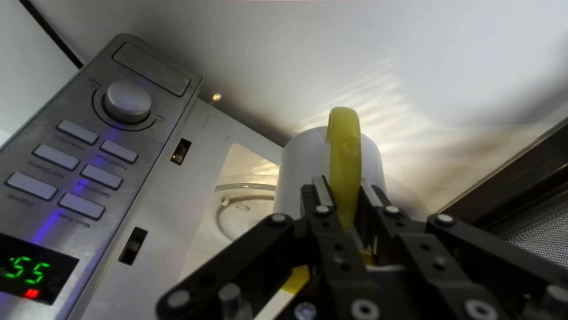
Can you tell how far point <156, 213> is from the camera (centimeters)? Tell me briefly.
Its depth is about 23.2 cm.
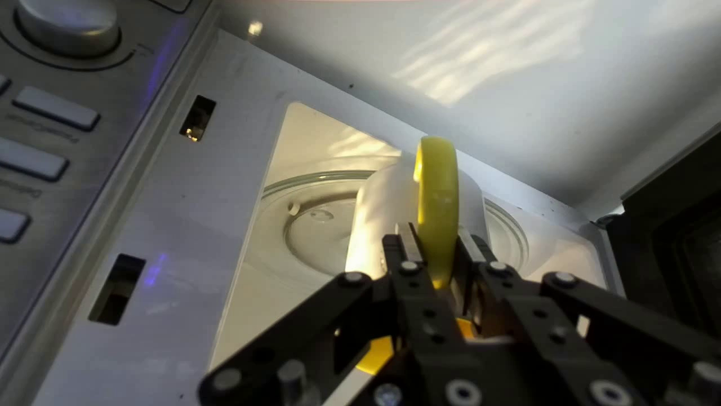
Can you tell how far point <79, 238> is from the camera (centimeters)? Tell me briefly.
Its depth is about 12.0 cm.
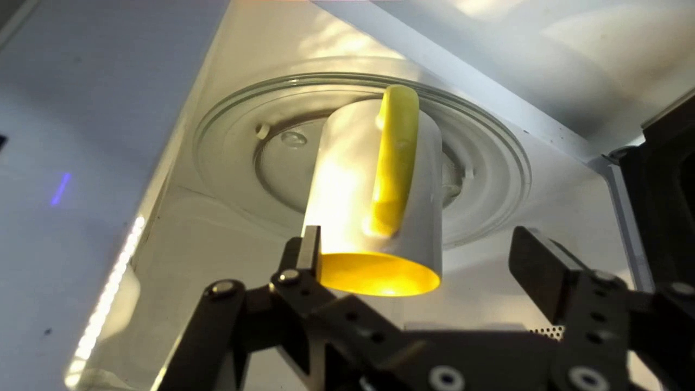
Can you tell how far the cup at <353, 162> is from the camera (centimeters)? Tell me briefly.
Its depth is about 20.1 cm.
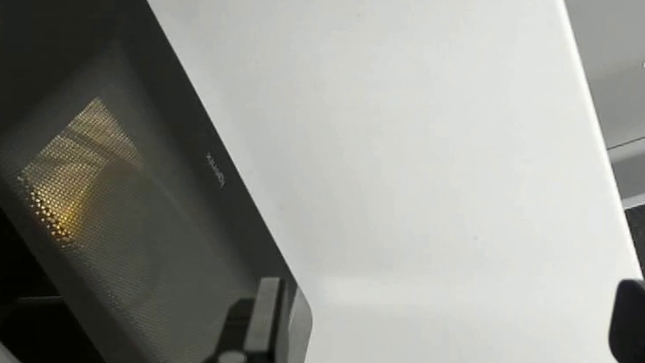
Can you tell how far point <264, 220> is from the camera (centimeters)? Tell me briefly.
Its depth is about 53.3 cm.
